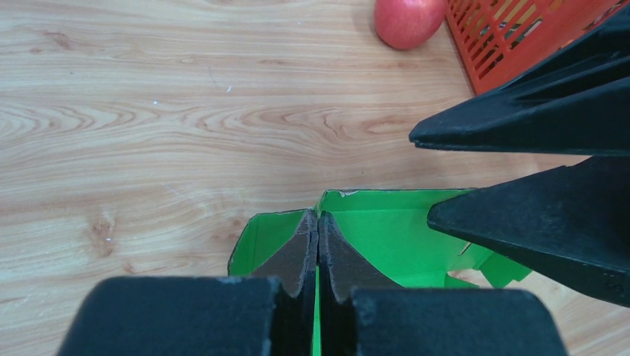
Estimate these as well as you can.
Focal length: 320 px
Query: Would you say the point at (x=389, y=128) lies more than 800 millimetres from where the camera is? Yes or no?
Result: No
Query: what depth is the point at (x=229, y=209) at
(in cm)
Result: 25.3 centimetres
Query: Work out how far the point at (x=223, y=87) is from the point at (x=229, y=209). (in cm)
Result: 12.0 centimetres
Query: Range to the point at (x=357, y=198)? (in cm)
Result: 14.9 centimetres
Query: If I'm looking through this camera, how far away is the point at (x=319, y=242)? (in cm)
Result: 10.7 centimetres
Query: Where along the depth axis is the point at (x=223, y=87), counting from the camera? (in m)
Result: 0.298 metres
